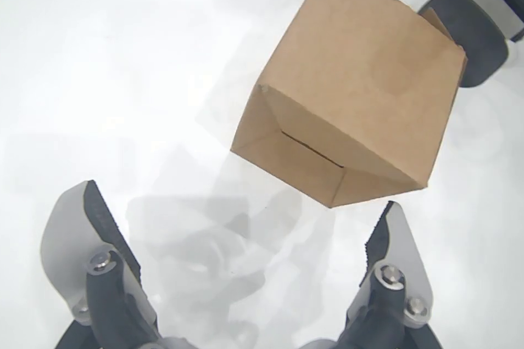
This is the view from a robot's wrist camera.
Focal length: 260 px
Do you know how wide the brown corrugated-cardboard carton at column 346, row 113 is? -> 8.0 centimetres.
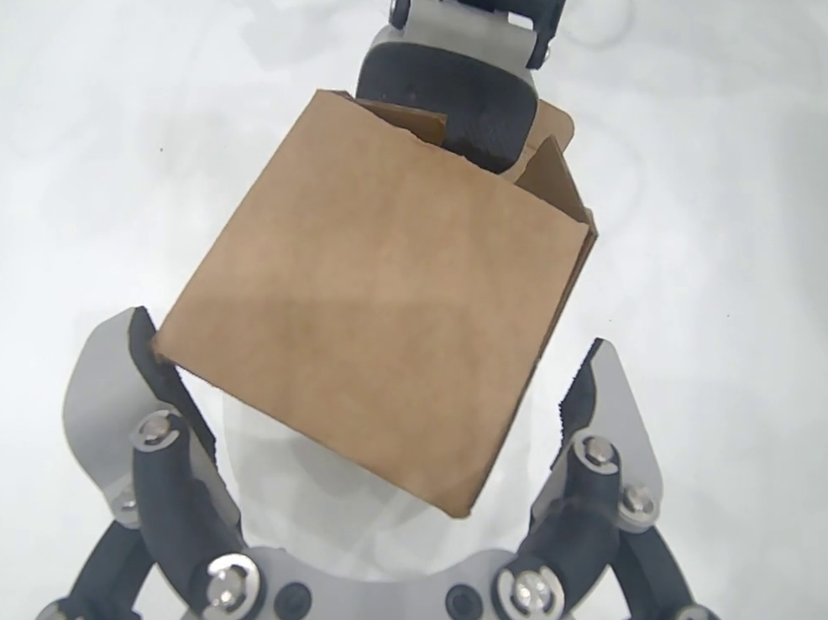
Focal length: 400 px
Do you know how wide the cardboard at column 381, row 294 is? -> 8.3 centimetres.
